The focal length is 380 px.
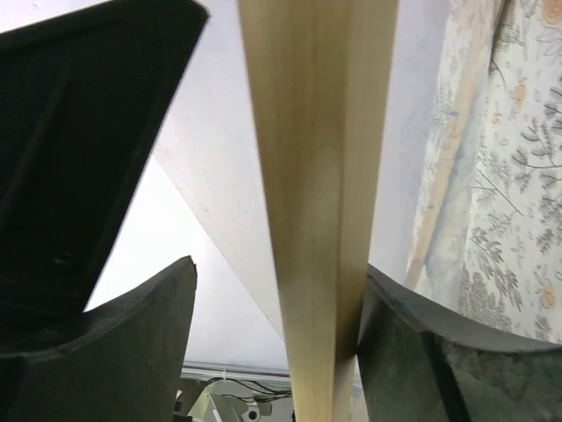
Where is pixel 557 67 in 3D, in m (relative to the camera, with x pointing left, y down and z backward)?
(-0.166, -0.086, -0.231)

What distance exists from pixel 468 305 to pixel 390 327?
314 millimetres

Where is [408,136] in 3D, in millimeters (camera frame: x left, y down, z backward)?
(-193, -112, -580)

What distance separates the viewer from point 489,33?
0.332 m

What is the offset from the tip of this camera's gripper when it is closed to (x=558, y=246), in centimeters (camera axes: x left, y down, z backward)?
(-16.7, 0.1, -7.5)

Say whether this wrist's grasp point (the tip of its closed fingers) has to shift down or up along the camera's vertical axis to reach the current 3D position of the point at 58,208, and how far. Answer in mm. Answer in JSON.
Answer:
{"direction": "up", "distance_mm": 21}

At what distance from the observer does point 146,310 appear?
0.091 metres

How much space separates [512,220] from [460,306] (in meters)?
0.135

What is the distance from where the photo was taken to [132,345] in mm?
81

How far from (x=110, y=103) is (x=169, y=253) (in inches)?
28.31

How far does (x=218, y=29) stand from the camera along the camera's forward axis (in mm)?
535

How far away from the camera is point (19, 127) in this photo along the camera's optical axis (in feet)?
0.280

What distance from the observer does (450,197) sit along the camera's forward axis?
427 mm

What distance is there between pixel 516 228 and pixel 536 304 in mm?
57

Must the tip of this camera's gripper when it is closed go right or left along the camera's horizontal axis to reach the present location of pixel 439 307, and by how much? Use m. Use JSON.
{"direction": "right", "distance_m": 0.043}

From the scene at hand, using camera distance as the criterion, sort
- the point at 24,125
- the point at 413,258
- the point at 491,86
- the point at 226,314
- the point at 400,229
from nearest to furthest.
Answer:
the point at 24,125, the point at 491,86, the point at 413,258, the point at 400,229, the point at 226,314

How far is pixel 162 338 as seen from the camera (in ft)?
0.331

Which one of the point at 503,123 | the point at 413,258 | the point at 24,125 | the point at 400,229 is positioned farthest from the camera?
the point at 400,229

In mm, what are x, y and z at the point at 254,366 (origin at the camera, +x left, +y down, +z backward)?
(66, 379, -920)

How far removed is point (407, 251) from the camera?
0.692m

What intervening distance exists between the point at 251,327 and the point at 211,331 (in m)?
0.100

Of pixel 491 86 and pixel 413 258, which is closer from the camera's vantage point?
pixel 491 86

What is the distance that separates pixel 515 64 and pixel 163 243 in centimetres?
65.5

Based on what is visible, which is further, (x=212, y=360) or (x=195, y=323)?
(x=212, y=360)

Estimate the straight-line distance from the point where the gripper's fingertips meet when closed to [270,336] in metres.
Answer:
0.761

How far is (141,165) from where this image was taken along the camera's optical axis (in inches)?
3.85

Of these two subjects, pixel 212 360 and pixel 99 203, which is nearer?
pixel 99 203
